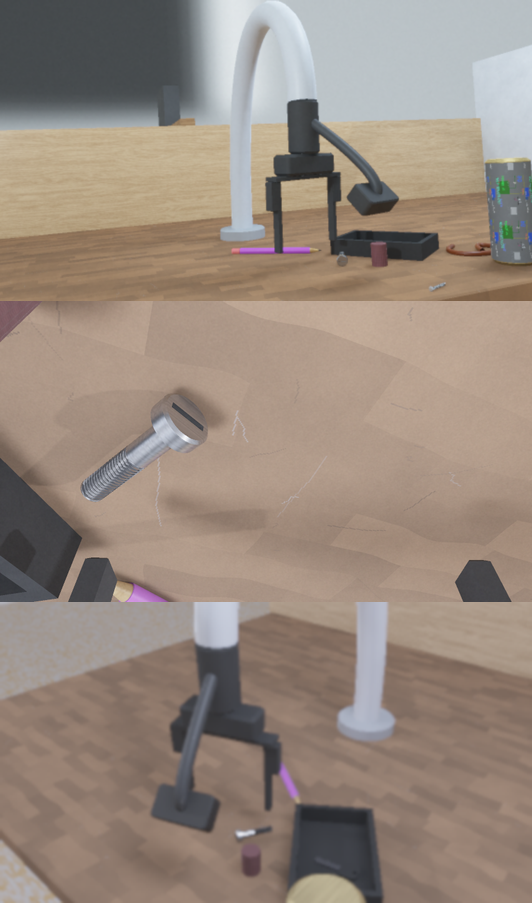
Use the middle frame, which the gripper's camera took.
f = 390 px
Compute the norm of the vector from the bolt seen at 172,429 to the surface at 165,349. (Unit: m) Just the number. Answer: 0.02
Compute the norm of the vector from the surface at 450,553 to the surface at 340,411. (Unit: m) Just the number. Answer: 0.09
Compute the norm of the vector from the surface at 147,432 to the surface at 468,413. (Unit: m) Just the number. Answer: 0.09
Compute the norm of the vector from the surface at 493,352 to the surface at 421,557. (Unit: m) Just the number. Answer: 0.09
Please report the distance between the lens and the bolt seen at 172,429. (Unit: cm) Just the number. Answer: 9
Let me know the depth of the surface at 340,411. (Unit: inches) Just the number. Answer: 4
